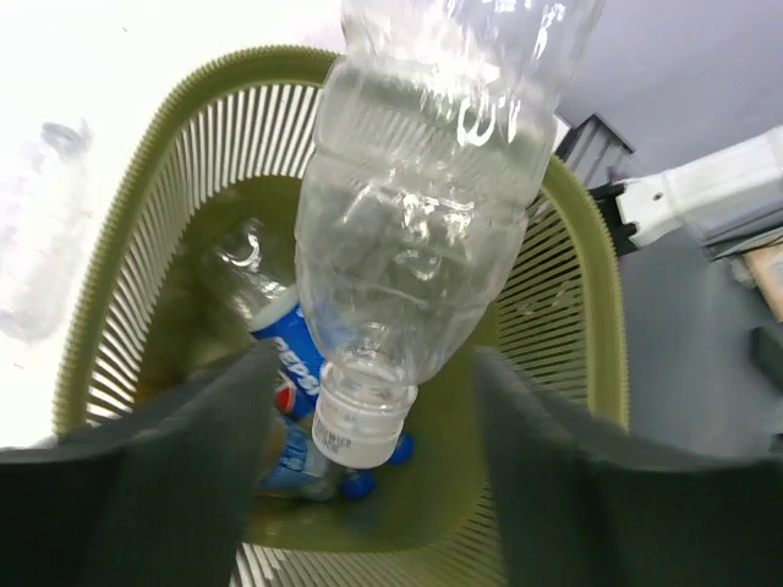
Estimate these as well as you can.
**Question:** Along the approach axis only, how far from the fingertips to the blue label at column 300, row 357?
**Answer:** 4.0 inches

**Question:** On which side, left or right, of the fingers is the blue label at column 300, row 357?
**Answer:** Left

